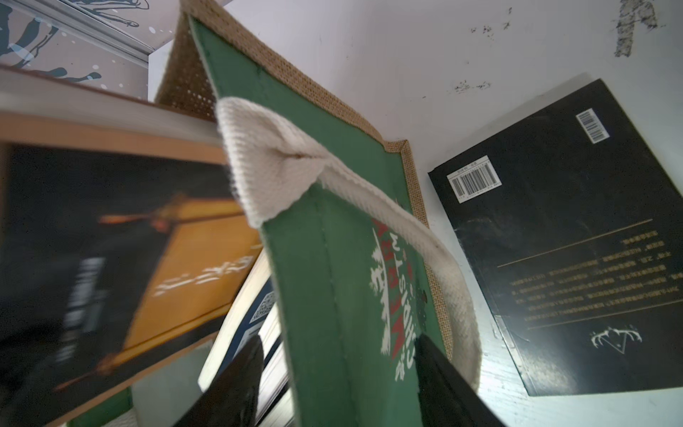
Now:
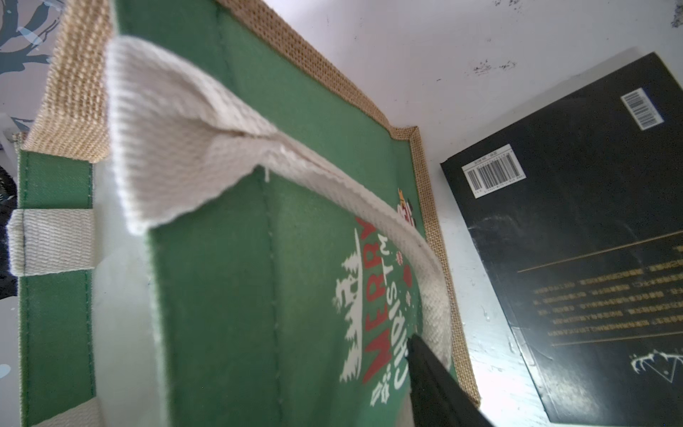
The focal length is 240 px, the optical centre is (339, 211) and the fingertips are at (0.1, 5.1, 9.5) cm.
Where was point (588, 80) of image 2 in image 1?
[551, 100]
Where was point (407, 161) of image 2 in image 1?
[400, 170]
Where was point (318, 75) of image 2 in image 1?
[327, 106]
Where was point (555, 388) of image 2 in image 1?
[532, 366]
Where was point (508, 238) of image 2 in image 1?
[489, 237]
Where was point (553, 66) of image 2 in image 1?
[522, 86]
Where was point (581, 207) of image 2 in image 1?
[547, 209]
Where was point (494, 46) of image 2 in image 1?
[472, 67]
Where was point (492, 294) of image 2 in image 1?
[477, 288]
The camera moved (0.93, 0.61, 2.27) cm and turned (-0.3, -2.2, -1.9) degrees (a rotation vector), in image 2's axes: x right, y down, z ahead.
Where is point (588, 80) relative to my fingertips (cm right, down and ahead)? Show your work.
Match in image 1: (551, 100)
Lens distortion: small
With the camera's turn undone = (551, 100) rotated by (0.3, 2.2, 1.9) degrees = (572, 102)
Shift in y = 102 - 80 = 22 px
Pixels from centre = 102 - 211 = -109 px
Depth = (focal length × move down - pixels from centre × move ahead) / shift = (240 × 0.61 - (-109) × 2.27) / 22 = (146.4 - (-247.43)) / 22 = 393.83 / 22 = 17.9 cm
Right of the camera ≈ 18.7 cm
Down from the camera ≈ -9.1 cm
Offset = (right, down, depth) - fingertips = (18.7, -9.1, 17.9) - (0.1, 5.1, 9.5) = (18.6, -14.2, 8.4) cm
If I closed now, would that point be between the fingertips? no
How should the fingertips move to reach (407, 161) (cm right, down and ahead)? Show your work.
Match in image 1: (400, 170)
Lens distortion: small
With the camera's turn undone = (400, 170) rotated by (0.3, 2.2, 1.9) degrees = (411, 170)
Shift in y = 170 - 161 = 9 px, too small to triangulate
Depth by eye ≈ 23.6 cm
Right of the camera ≈ 6.8 cm
Down from the camera ≈ -4.6 cm
Offset = (right, down, depth) - fingertips = (6.8, -4.6, 23.6) - (0.1, 5.1, 9.5) = (6.7, -9.7, 14.1) cm
If I closed now, would that point be between the fingertips? no
